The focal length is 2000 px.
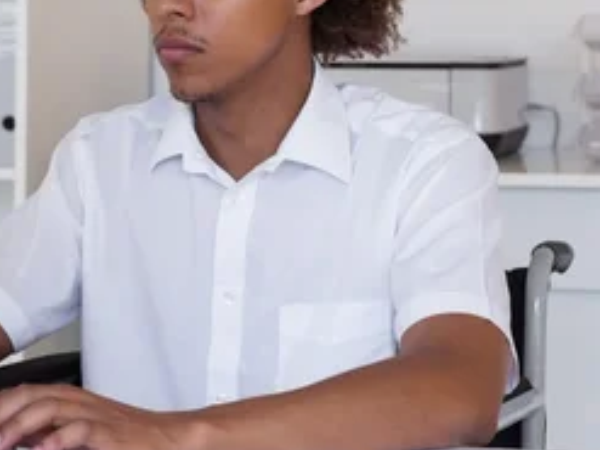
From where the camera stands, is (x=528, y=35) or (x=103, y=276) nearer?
(x=103, y=276)

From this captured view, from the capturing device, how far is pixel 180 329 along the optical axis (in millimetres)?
2232

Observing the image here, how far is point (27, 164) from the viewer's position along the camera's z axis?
3.07 m

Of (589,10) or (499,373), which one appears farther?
(589,10)

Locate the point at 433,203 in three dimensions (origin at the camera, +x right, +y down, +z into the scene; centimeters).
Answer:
(14, -2, 210)

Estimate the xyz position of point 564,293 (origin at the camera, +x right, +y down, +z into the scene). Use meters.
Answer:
(0.40, 0.10, 3.08)

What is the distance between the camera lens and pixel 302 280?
2.16m

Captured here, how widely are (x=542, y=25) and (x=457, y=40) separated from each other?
0.15m

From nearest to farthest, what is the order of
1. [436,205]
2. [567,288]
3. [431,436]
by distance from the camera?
[431,436]
[436,205]
[567,288]

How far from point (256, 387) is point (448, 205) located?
0.29 metres

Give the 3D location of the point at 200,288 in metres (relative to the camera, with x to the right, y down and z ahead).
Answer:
(-0.11, 0.07, 2.22)

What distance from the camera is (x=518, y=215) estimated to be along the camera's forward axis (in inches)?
120

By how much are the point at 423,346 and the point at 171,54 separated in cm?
43

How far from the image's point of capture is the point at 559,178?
9.81 ft

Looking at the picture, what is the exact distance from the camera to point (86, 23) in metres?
3.27

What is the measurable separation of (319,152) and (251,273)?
15 cm

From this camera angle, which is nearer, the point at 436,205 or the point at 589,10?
the point at 436,205

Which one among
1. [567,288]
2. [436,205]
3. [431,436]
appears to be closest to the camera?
[431,436]

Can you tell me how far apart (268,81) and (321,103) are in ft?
0.21

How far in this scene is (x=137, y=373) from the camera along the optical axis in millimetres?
2241

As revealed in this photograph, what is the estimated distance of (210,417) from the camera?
5.38ft

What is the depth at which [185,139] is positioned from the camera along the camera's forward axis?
2.22 meters

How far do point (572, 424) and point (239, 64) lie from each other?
4.04 ft
